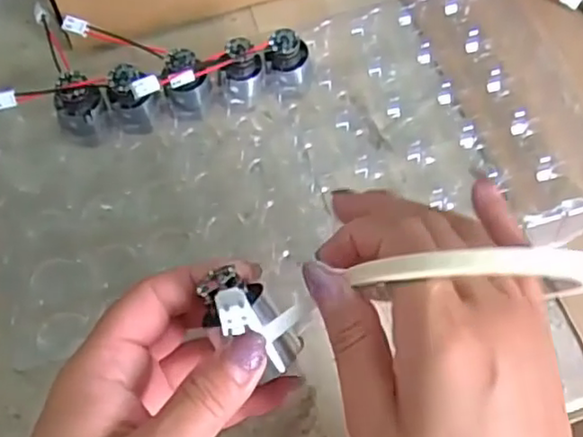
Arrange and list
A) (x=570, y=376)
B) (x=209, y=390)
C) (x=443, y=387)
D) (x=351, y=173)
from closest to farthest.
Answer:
(x=443, y=387) < (x=209, y=390) < (x=570, y=376) < (x=351, y=173)

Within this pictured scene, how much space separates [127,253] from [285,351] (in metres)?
0.149

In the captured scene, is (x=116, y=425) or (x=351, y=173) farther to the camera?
(x=351, y=173)

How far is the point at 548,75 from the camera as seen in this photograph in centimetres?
40.9

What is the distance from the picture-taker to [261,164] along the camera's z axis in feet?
1.310

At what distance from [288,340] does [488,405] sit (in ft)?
0.263

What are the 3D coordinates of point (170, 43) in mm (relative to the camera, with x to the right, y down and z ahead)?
(-83, -120, 443)

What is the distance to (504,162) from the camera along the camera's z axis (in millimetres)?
397

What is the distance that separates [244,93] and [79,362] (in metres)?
0.218

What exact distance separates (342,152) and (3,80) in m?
0.228

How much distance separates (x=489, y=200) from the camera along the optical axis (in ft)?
0.868

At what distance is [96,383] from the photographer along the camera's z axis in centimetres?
22.7

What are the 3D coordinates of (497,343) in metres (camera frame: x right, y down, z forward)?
(0.067, 0.041, 0.212)

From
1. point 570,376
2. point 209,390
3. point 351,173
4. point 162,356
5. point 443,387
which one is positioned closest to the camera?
point 443,387

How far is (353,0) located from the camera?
46.2 centimetres

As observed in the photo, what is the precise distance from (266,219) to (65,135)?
0.433 ft

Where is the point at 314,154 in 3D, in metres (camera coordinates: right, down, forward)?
(0.014, -0.040, 0.400)

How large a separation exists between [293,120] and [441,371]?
237mm

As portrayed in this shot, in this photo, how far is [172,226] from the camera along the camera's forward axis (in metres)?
0.375

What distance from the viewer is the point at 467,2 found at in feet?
1.403

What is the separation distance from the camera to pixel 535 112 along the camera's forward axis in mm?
404

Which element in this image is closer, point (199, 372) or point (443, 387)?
point (443, 387)

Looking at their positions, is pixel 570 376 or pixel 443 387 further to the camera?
pixel 570 376
